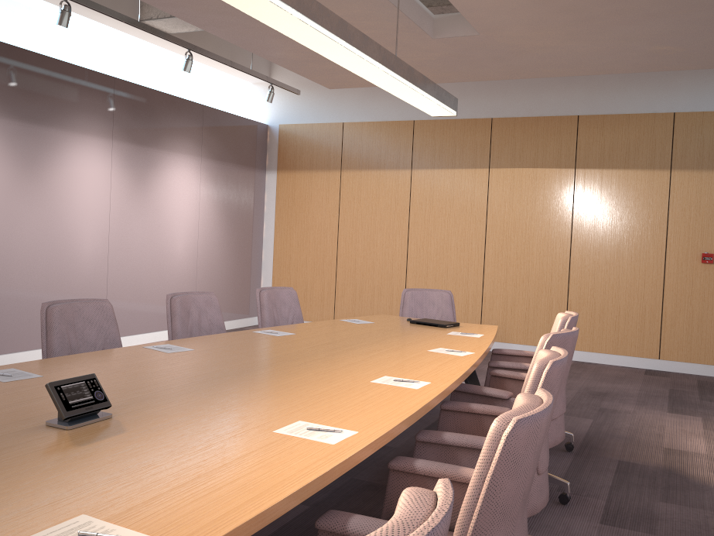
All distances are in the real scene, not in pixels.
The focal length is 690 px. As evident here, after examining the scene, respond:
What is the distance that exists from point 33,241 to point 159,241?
5.91 feet

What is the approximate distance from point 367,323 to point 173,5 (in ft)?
9.30

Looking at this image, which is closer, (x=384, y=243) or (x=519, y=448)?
(x=519, y=448)

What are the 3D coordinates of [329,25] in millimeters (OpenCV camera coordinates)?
(-137, -1227, 3458)

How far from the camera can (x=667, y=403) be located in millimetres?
6347

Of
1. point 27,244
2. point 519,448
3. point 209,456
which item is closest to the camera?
point 519,448

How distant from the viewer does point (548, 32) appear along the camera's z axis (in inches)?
213

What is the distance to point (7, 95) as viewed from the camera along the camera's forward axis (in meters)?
6.41

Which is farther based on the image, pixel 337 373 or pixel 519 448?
pixel 337 373

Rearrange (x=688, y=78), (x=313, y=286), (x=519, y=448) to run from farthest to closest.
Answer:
1. (x=313, y=286)
2. (x=688, y=78)
3. (x=519, y=448)

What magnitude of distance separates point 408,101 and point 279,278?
18.9ft

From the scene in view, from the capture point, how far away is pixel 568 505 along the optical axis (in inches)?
147

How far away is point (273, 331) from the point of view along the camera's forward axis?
14.9 feet

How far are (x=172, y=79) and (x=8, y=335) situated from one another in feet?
13.0

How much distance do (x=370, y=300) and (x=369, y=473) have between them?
5.67m

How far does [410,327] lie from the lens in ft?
16.8

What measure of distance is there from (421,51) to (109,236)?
4.01 meters

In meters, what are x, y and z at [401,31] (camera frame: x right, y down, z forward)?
(0.36, -1.93, 5.58)

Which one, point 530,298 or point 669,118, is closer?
point 669,118

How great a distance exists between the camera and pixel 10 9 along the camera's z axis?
22.1 feet

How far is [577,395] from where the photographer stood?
257 inches

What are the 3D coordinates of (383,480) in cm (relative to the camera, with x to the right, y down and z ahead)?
(15, 123, 399)

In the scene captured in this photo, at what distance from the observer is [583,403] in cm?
619
